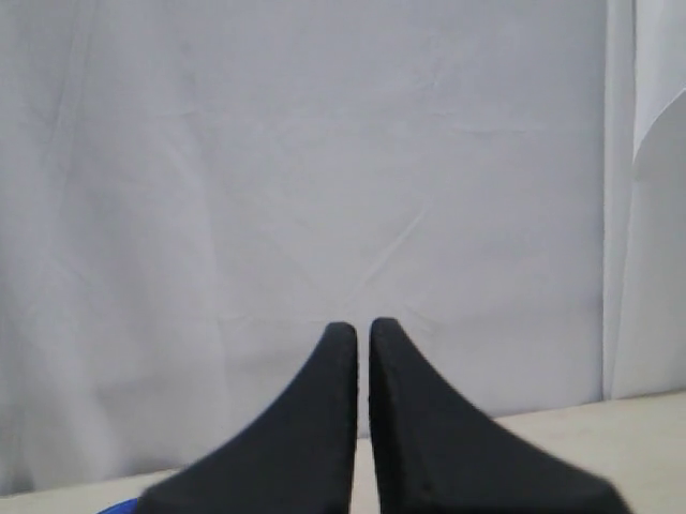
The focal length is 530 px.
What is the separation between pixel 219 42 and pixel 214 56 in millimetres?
17

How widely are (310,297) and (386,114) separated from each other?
0.251m

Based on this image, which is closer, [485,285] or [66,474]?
[485,285]

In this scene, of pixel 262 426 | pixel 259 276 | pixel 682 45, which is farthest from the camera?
pixel 259 276

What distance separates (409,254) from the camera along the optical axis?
0.669 metres

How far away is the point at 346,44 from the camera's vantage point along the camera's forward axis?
2.038ft

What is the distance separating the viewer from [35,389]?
724 mm

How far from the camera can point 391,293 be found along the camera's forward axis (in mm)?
680

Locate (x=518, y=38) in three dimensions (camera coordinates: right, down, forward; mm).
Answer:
(202, -229, 614)

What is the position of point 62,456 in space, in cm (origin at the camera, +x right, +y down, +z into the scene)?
(-38.9, 30.7, 74.1)

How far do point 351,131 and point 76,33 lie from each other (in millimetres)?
342

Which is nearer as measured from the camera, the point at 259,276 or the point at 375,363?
the point at 375,363

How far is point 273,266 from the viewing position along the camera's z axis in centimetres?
68.0

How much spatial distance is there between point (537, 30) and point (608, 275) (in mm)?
305

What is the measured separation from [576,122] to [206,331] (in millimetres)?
530

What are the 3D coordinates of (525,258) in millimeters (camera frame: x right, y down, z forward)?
(229, 28, 664)

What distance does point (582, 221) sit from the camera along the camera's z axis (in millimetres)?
652

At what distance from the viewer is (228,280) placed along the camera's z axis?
0.685m

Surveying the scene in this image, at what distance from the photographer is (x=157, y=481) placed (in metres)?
0.699

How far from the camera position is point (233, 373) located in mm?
710

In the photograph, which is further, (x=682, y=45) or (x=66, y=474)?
(x=66, y=474)

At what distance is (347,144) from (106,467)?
0.557 metres

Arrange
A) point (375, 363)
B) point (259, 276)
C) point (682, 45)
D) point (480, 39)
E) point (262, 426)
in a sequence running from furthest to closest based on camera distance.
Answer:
point (259, 276) → point (480, 39) → point (682, 45) → point (375, 363) → point (262, 426)
